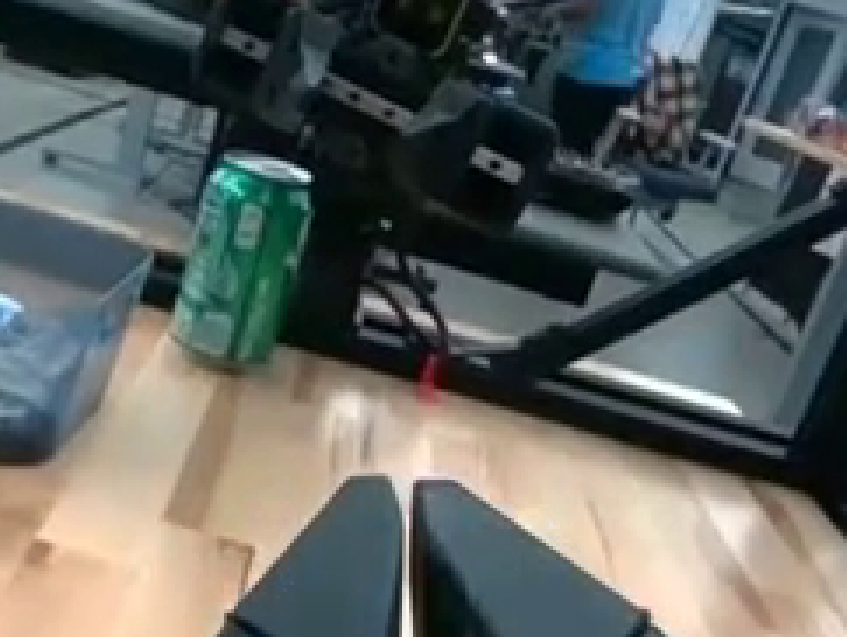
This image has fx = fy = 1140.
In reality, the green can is 6.2 cm wide.
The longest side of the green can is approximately 12.6 cm.
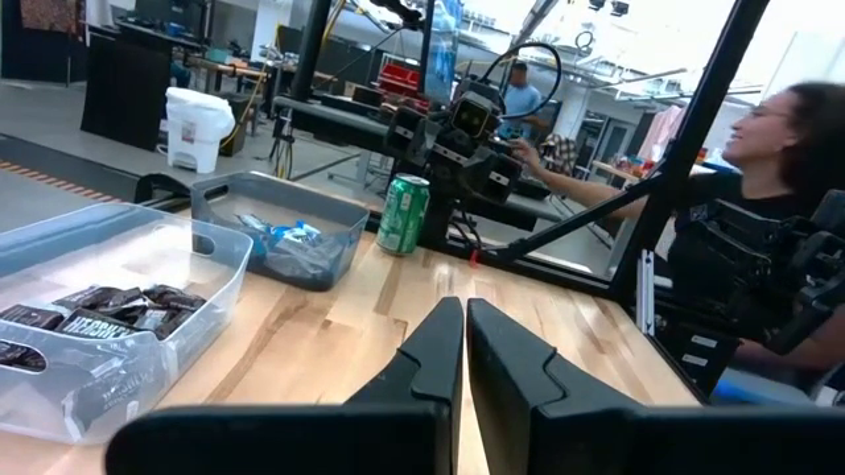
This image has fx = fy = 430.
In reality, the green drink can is 6.2 cm wide.
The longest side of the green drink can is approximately 12.6 cm.
